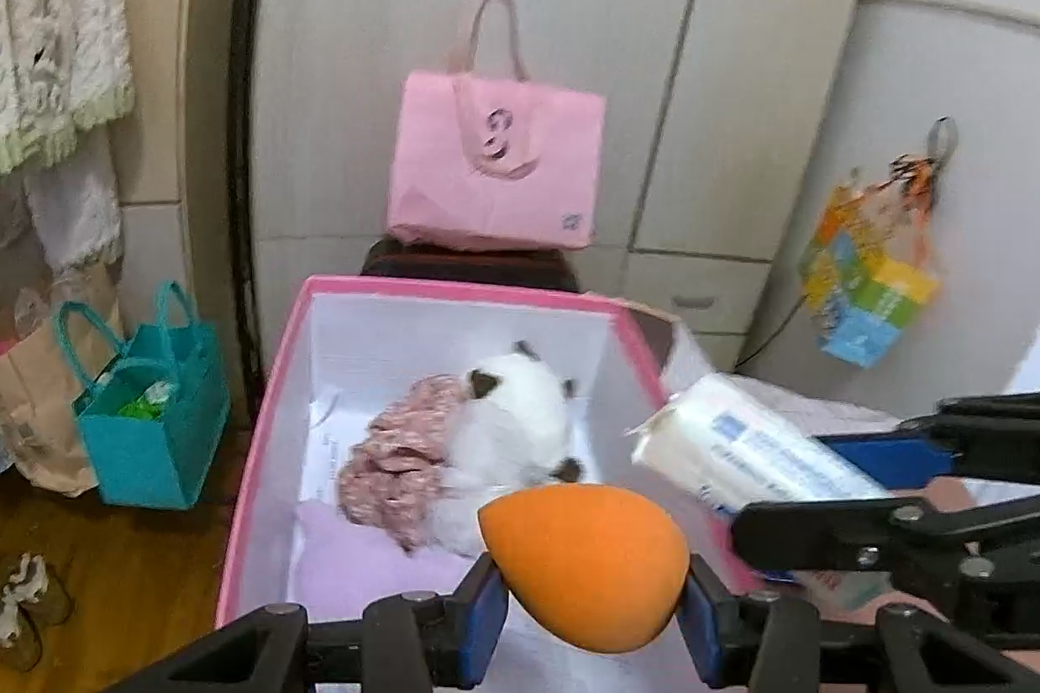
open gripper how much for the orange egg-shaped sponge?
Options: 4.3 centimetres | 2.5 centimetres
4.3 centimetres
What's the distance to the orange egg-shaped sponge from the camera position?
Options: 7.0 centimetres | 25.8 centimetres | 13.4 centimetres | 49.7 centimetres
13.4 centimetres
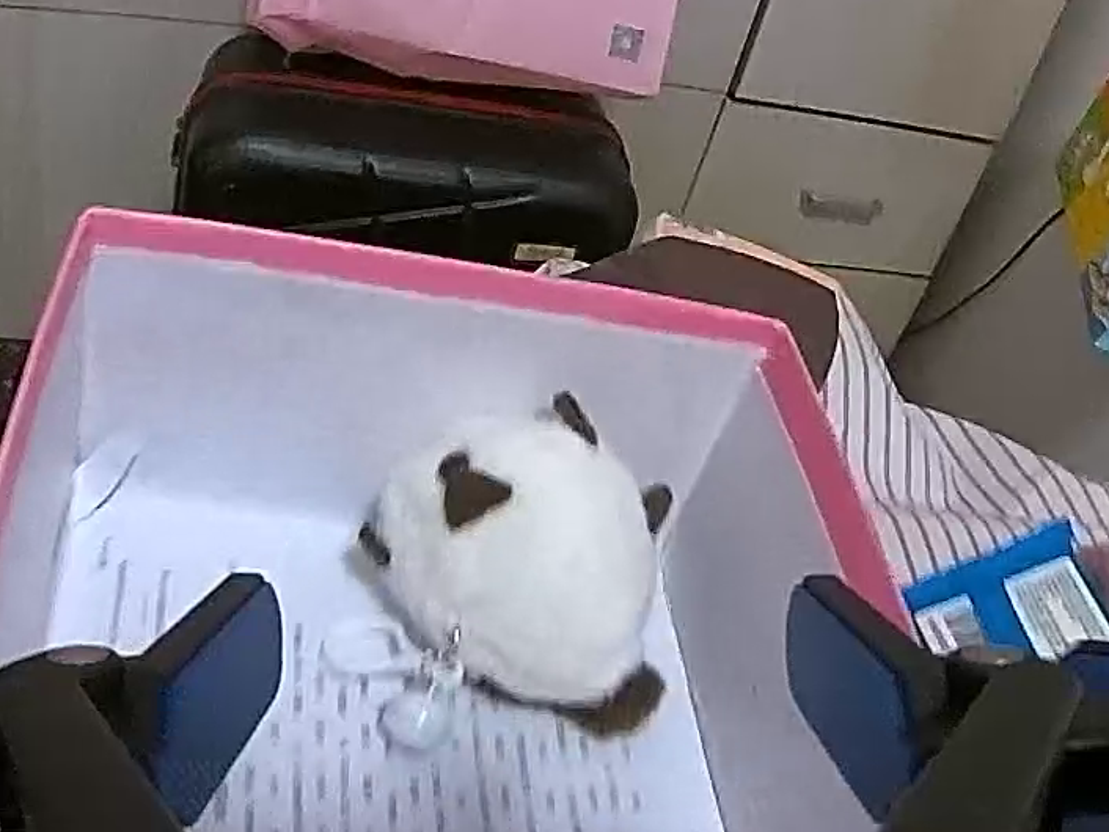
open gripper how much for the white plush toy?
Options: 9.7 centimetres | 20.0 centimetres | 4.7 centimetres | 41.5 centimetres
9.7 centimetres
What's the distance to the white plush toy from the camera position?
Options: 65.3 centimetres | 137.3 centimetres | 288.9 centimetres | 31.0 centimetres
31.0 centimetres
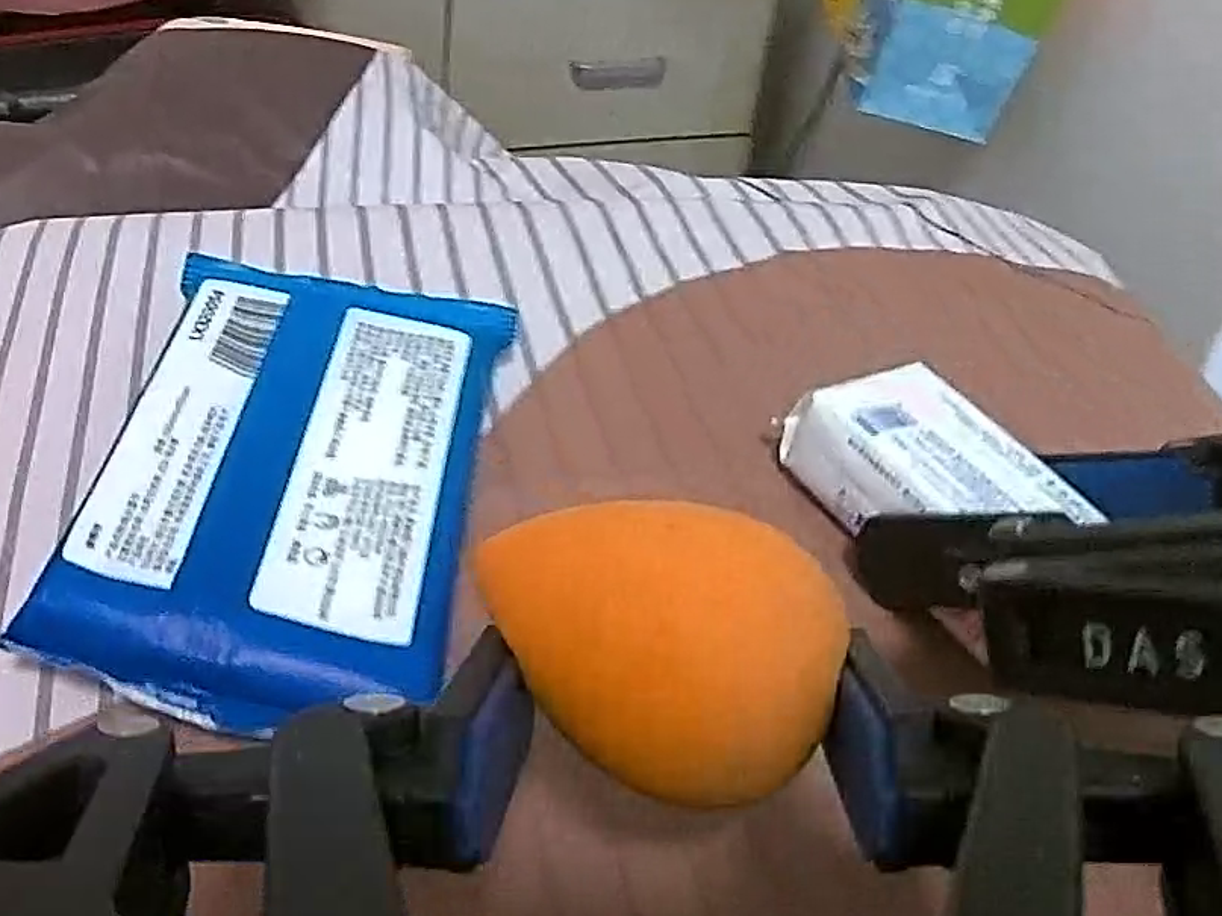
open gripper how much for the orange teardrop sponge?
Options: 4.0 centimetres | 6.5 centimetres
4.0 centimetres
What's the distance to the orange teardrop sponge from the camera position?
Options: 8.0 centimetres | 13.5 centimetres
13.5 centimetres
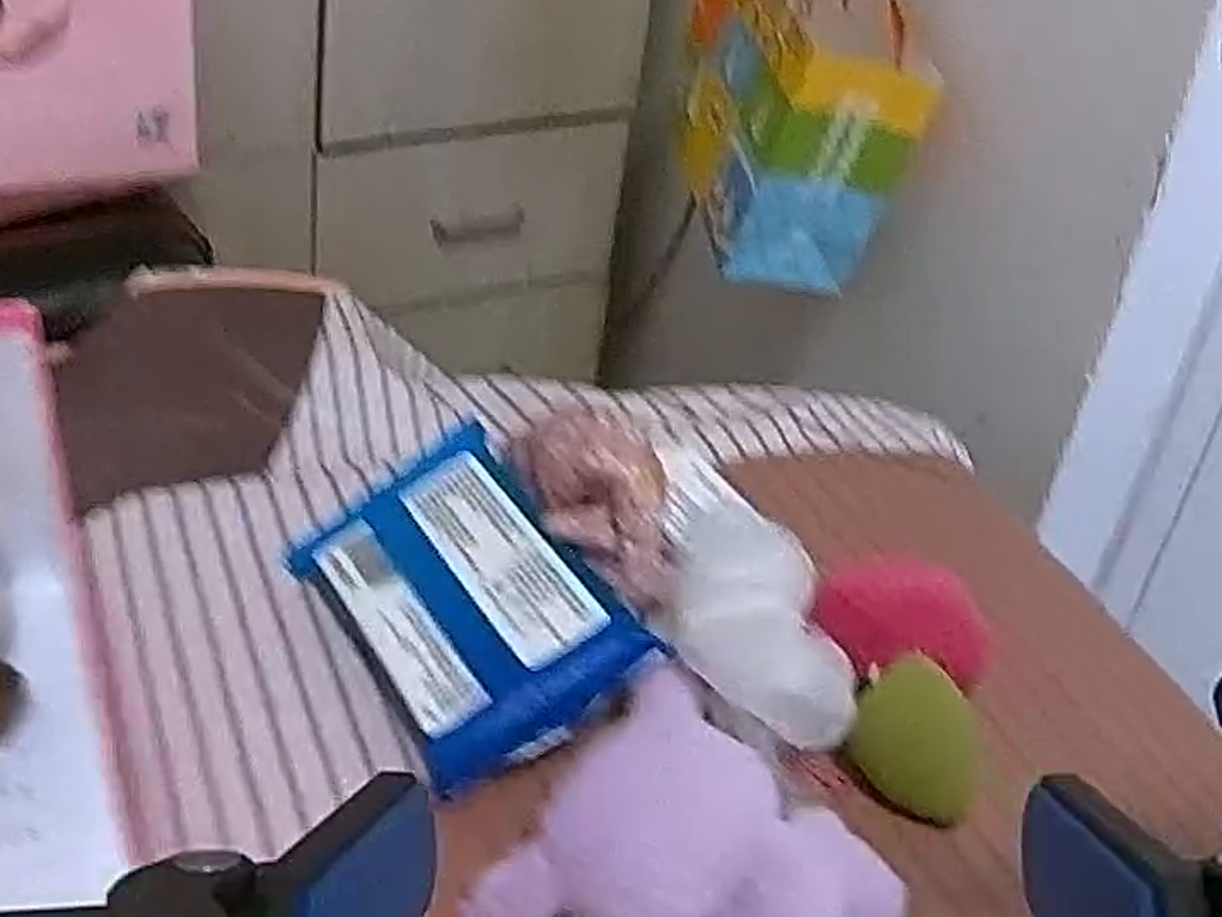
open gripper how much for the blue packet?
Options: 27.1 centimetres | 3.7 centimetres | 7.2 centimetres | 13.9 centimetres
7.2 centimetres
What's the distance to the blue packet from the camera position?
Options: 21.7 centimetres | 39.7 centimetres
39.7 centimetres
